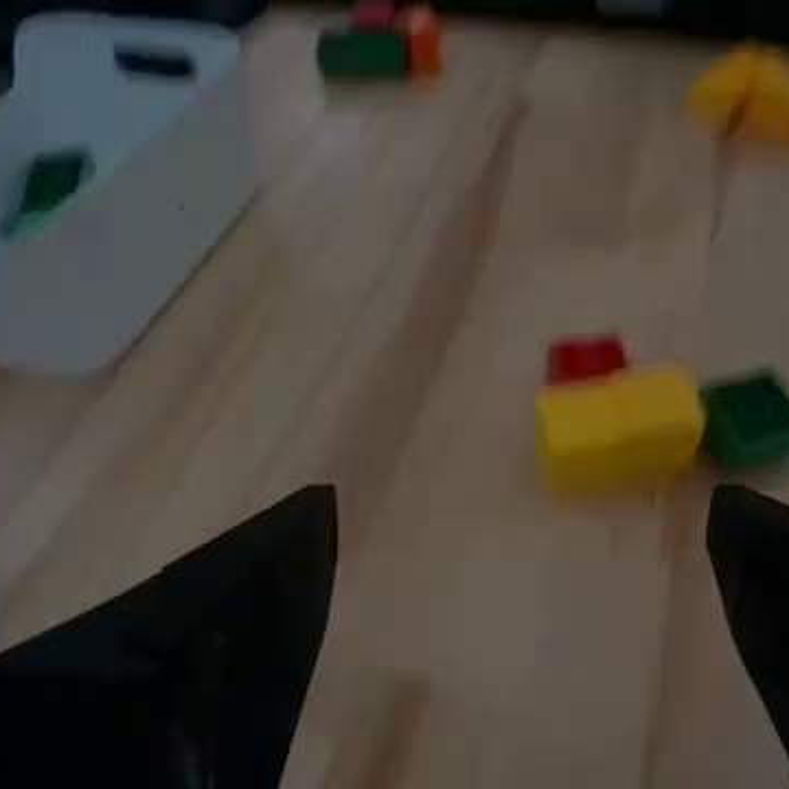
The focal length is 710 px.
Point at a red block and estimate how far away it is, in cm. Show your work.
Pixel: (584, 358)
Endpoints: (548, 363), (622, 353)
Apparent size = √((622 − 548)² + (363 − 353)²) = 75 px
Real size ≈ 3.2 cm
Depth = focal length × real size ÷ apparent size = 710 × 3.2 ÷ 75 = 30.3 cm
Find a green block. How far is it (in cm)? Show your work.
Pixel: (759, 426)
Endpoints: (742, 380), (764, 463)
Apparent size = √((764 − 742)² + (463 − 380)²) = 86 px
Real size ≈ 3.5 cm
Depth = focal length × real size ÷ apparent size = 710 × 3.5 ÷ 86 = 28.9 cm
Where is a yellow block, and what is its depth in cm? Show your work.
Pixel: (619, 424)
Endpoints: (540, 446), (701, 413)
Apparent size = √((701 − 540)² + (446 − 413)²) = 164 px
Real size ≈ 6.3 cm
Depth = focal length × real size ÷ apparent size = 710 × 6.3 ÷ 164 = 27.3 cm
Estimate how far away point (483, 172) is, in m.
0.435
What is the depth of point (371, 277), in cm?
37.3
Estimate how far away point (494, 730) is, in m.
0.224
